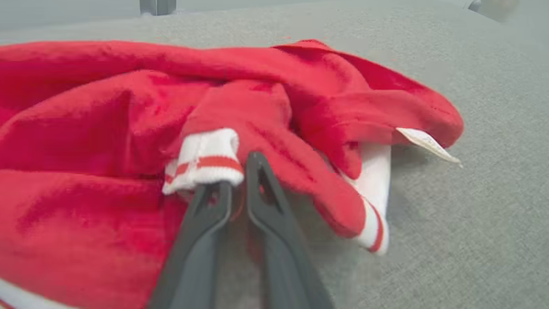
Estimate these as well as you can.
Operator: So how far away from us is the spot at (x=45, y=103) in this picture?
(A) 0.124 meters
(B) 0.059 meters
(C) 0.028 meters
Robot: A
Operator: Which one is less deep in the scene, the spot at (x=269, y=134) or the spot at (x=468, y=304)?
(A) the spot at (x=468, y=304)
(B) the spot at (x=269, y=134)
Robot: B
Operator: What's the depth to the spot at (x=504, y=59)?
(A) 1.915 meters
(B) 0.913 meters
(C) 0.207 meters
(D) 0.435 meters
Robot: D
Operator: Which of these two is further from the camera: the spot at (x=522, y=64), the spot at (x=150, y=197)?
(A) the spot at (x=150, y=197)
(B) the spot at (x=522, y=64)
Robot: B
